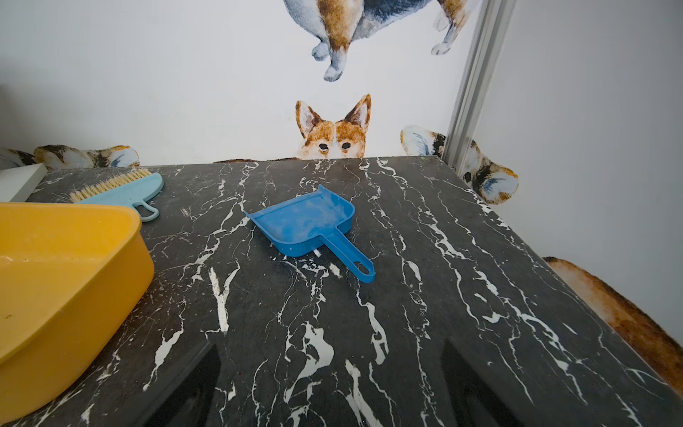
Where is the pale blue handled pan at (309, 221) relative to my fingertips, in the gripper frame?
left 3.1 cm, then down 6.2 cm, then forward 22.2 cm

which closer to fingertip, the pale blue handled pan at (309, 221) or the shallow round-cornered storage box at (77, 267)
pale blue handled pan

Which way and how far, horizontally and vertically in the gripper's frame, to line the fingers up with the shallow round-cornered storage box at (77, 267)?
left 27.4 cm, then down 7.3 cm

